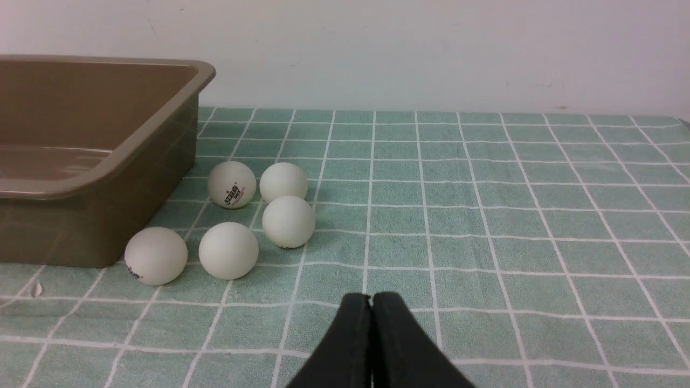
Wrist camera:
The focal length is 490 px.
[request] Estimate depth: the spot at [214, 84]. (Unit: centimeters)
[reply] I'd estimate 59.7 cm.
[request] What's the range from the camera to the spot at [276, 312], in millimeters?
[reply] That's 327 mm.
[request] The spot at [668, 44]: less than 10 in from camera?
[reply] No.
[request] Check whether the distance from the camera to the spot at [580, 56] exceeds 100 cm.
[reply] No.
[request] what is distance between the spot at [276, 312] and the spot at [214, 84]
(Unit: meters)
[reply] They're about 0.366 m apart.
